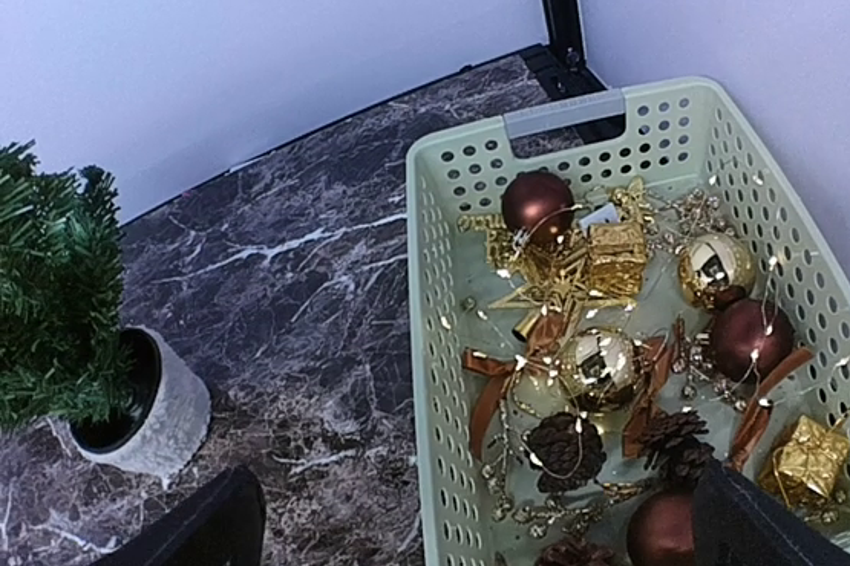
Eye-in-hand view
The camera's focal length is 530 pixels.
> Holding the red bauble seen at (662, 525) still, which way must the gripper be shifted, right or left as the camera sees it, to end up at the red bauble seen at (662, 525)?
right
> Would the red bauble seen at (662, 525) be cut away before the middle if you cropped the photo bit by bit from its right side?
yes
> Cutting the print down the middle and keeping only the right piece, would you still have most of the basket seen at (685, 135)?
yes
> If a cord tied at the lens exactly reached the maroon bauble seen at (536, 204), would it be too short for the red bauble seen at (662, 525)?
no
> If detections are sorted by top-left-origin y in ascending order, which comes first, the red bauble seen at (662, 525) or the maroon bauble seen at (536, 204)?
the maroon bauble
